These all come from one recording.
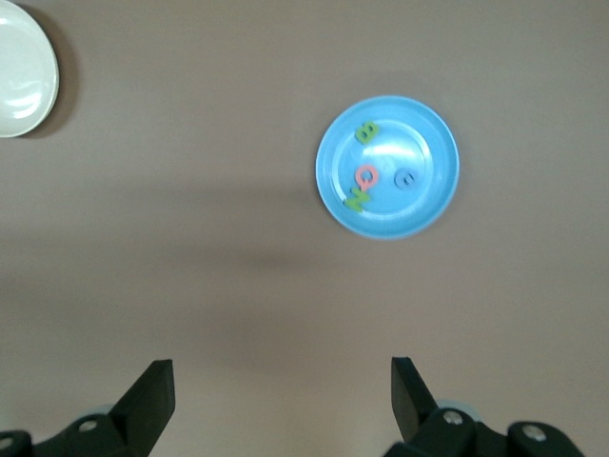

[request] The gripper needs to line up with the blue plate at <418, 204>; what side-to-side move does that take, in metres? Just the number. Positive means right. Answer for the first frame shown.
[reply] +0.176
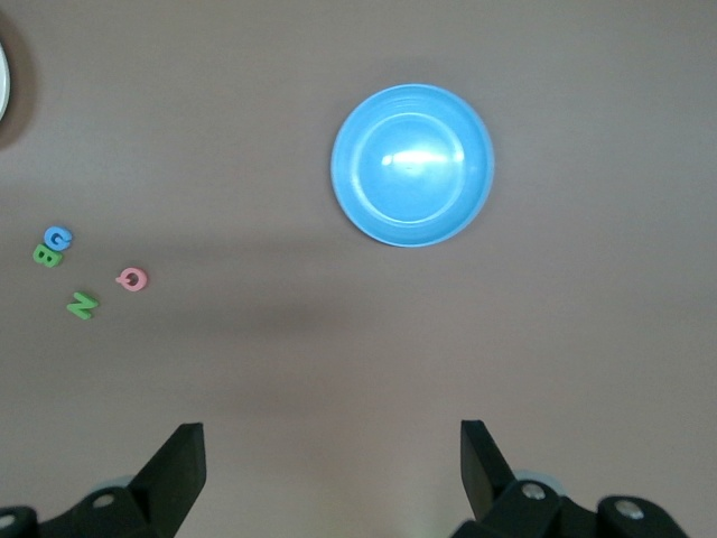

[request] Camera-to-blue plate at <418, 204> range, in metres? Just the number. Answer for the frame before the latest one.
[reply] 0.536
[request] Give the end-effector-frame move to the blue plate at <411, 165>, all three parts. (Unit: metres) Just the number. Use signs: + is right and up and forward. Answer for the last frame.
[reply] [+0.079, +0.148, +0.408]
